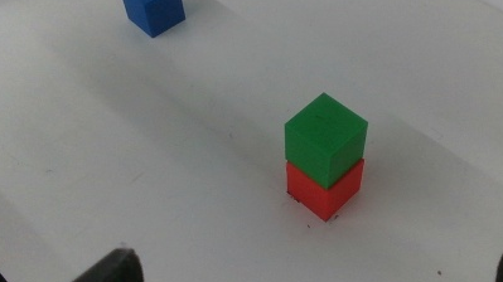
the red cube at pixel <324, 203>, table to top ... 4.7 centimeters.
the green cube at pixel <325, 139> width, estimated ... 6.7 centimeters.
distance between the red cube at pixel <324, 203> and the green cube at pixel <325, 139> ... 7.7 centimeters.
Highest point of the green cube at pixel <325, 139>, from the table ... 10.5 centimeters.
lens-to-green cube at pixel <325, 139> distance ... 45.5 centimeters.
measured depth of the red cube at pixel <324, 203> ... 50.7 centimeters.
